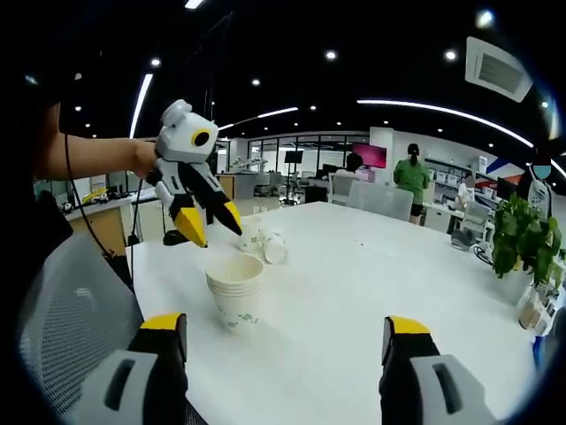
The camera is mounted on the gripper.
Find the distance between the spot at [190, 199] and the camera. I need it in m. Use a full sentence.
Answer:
In camera coordinates, the spot at [190, 199] has a depth of 0.203 m.
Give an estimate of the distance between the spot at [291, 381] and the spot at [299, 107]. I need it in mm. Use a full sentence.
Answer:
The distance from the spot at [291, 381] to the spot at [299, 107] is 4473 mm.
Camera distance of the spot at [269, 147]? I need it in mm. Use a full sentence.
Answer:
The range from the camera to the spot at [269, 147] is 5046 mm.
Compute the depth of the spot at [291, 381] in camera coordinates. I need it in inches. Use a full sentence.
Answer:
The estimated depth of the spot at [291, 381] from the camera is 6.2 in.
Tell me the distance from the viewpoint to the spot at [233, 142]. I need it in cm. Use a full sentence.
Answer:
Measured from the camera, the spot at [233, 142] is 489.5 cm away.
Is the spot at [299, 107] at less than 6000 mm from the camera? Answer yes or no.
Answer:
yes
